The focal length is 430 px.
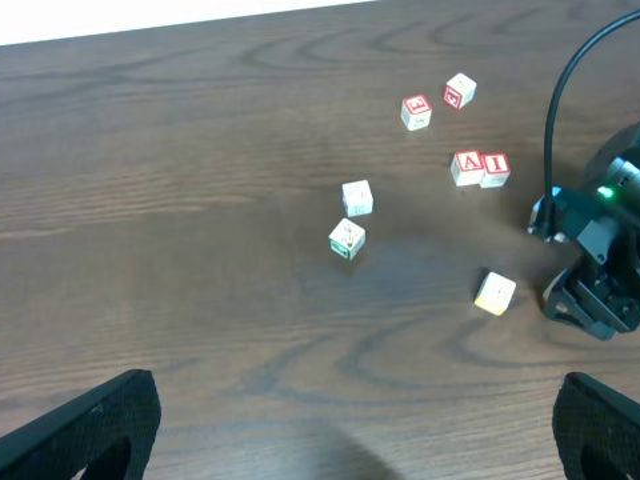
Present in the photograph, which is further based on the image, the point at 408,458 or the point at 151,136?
the point at 151,136

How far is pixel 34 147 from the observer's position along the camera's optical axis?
0.600 meters

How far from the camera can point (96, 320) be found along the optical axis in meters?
0.486

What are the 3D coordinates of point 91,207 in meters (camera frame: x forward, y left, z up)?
(0.552, 0.280, 0.040)

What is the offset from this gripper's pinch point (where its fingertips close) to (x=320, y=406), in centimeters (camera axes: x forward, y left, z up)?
(33.6, 0.5, -13.1)

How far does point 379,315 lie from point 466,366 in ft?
0.340

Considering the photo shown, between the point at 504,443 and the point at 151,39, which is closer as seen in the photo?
the point at 504,443

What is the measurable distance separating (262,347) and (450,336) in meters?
0.199

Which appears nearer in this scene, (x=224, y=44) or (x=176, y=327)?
(x=176, y=327)

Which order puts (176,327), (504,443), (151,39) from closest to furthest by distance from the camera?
(504,443), (176,327), (151,39)

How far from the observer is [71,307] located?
495 mm

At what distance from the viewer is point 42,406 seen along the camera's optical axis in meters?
0.450

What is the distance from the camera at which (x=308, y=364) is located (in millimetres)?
450

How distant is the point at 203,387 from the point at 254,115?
358 mm

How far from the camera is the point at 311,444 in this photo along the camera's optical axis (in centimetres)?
41.6

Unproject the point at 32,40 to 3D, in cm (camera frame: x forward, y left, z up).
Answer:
(69.8, 44.2, 30.8)

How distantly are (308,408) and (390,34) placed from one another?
21.78 inches

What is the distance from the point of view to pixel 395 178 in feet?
1.790

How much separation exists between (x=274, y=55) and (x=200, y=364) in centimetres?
45.6

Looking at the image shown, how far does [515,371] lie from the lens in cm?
43.2

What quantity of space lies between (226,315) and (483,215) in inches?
12.69

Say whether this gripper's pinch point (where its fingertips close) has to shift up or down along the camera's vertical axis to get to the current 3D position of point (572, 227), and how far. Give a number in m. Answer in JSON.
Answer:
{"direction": "up", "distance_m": 0.045}

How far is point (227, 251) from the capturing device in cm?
51.3

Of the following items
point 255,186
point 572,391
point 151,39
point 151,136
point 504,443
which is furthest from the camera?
point 151,39

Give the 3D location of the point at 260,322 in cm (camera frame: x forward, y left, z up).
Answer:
(47.3, 6.3, -8.8)

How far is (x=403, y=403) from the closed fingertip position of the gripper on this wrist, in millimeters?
364

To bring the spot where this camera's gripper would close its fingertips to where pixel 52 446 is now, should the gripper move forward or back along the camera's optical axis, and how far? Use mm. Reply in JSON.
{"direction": "back", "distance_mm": 26}
